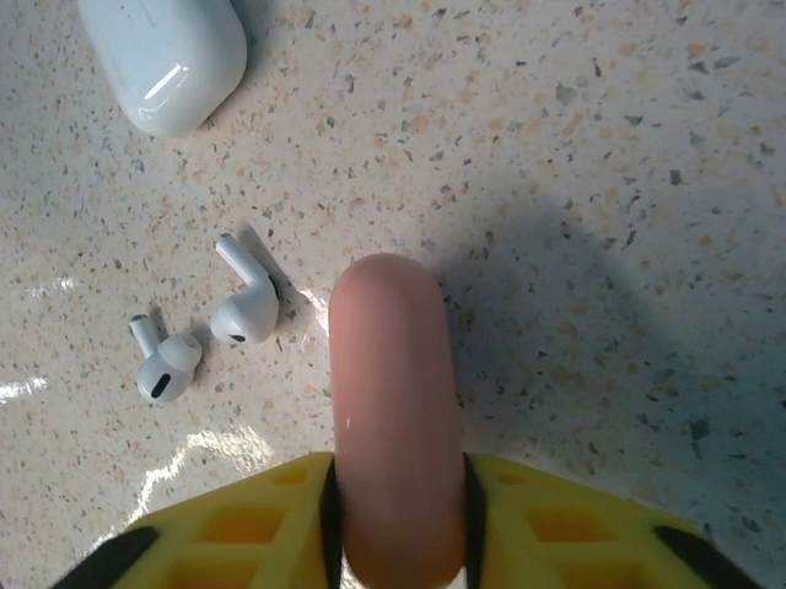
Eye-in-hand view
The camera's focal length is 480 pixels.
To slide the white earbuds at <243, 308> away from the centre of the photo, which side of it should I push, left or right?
right

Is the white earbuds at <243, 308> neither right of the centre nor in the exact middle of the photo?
yes

